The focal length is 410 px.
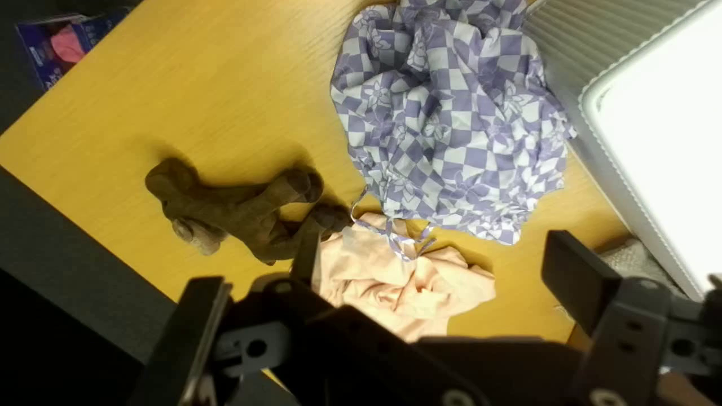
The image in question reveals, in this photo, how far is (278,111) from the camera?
43.6 centimetres

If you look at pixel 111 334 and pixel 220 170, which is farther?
pixel 111 334

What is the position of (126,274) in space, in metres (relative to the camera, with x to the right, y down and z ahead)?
(-0.960, 0.291, 1.690)

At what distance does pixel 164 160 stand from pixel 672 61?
1.533ft

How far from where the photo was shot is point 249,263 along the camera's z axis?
0.557 m

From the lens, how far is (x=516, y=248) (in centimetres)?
52.3

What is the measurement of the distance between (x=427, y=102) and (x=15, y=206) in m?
1.771

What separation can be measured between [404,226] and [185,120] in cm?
27.4

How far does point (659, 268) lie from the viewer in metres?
0.486

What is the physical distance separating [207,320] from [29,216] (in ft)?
6.175

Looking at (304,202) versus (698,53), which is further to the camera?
(304,202)

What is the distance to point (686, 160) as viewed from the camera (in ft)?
0.895

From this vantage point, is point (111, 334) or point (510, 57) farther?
point (111, 334)

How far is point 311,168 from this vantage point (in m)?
0.472

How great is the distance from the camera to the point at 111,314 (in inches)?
71.70

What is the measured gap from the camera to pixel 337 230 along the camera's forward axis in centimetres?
50.0

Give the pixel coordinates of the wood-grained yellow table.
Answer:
(225, 84)

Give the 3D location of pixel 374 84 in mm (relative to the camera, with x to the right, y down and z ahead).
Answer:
(11, -105, 365)
